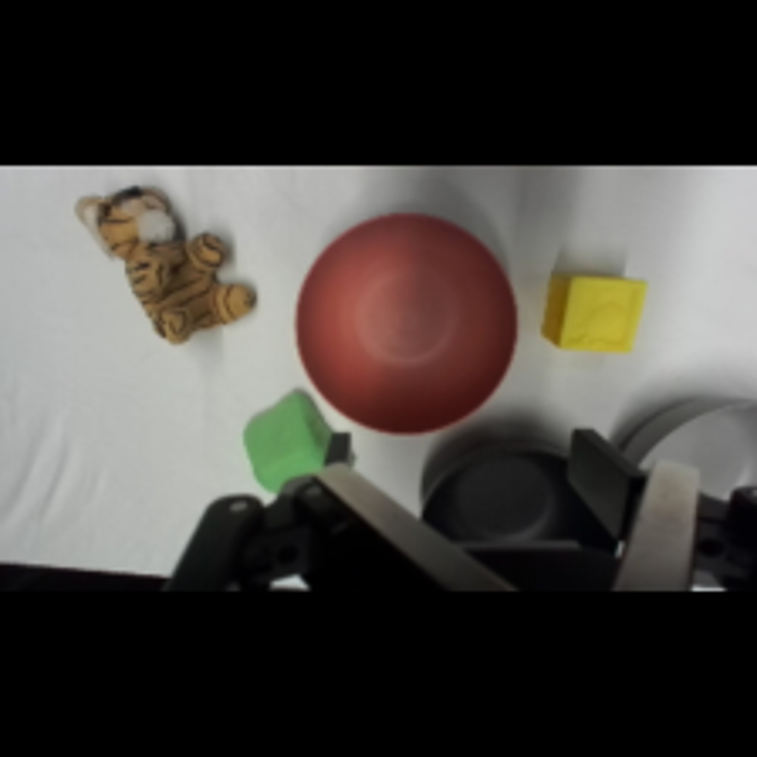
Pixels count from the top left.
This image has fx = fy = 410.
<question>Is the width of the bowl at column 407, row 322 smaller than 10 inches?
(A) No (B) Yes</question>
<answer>B</answer>
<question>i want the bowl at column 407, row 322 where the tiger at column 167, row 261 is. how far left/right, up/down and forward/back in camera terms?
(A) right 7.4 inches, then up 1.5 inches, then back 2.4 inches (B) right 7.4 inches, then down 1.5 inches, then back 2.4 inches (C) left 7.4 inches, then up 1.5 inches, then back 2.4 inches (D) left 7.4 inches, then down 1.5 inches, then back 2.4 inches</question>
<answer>C</answer>
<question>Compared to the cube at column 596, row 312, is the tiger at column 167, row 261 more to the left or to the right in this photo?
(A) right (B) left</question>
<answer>B</answer>
